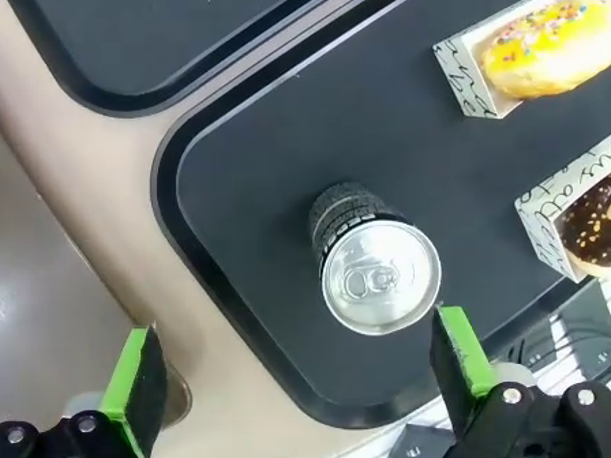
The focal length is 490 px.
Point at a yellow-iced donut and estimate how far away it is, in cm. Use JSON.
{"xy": [562, 44], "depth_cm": 21.3}
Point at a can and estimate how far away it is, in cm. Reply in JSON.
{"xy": [379, 269], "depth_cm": 20.5}
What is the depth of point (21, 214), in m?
0.317
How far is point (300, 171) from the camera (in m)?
0.313
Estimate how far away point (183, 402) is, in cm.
32.7
